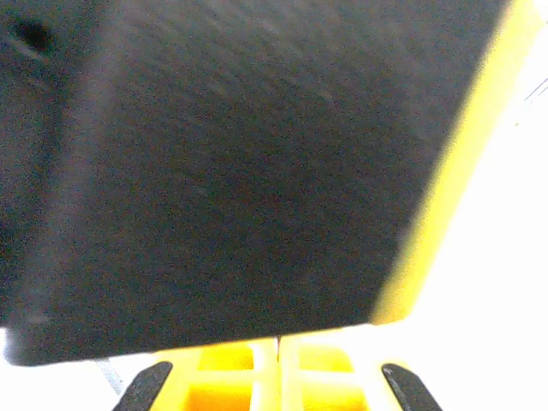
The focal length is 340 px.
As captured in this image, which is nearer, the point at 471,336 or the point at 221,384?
the point at 221,384

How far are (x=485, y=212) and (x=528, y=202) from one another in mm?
22

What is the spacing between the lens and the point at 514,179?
174mm

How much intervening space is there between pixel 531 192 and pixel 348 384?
0.552 feet

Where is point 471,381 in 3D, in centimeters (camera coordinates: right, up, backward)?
(9.6, -8.5, -16.0)

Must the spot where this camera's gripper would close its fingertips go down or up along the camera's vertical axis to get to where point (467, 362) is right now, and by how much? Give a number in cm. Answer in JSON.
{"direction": "down", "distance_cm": 4.3}

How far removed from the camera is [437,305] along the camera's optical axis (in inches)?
6.65

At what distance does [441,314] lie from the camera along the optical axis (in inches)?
6.62

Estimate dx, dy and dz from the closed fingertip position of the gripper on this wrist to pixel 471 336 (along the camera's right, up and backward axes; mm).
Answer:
(96, -31, -69)

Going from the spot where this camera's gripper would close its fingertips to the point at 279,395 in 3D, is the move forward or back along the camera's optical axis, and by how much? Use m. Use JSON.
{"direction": "back", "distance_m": 0.039}

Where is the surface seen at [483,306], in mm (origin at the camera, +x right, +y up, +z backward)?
(104, -50, -164)

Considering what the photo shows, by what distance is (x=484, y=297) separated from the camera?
0.165m

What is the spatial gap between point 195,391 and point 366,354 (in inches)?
1.33

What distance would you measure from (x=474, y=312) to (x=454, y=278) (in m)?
0.018

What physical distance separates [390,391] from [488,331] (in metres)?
0.140

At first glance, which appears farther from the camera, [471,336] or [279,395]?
[471,336]

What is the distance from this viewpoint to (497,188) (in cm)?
17.4

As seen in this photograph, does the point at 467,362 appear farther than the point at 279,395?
Yes

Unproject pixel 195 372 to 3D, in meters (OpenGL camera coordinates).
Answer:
(-0.014, -0.031, -0.062)

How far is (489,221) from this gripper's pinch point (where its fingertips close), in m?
0.137

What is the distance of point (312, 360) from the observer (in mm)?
73

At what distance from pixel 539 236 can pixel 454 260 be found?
0.042 metres

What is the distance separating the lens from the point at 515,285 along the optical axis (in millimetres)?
163

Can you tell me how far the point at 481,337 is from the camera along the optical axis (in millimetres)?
162

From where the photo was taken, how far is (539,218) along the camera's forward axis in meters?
0.168
